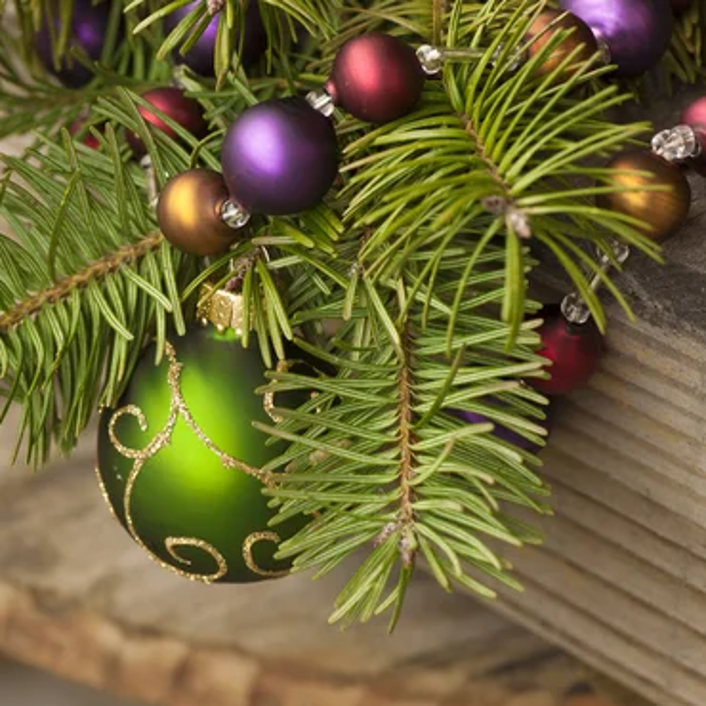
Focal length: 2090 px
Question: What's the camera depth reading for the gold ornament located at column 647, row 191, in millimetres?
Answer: About 490 mm

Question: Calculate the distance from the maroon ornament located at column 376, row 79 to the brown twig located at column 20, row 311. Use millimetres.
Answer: About 108 mm

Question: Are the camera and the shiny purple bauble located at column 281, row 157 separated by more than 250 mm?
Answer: Yep

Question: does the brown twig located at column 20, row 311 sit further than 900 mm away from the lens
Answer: Nope

